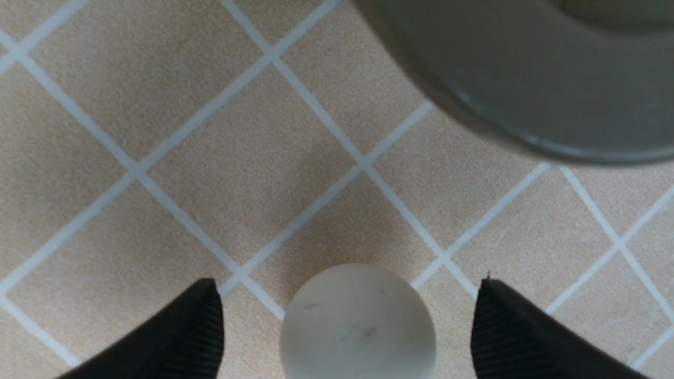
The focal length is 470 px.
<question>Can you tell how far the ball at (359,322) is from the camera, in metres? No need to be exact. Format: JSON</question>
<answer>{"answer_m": 0.11}</answer>
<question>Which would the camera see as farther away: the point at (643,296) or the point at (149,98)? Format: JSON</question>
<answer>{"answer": "point at (643,296)"}</answer>
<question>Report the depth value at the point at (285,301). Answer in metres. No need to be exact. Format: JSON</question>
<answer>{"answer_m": 0.14}</answer>
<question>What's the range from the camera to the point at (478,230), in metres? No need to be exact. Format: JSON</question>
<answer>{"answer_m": 0.15}</answer>
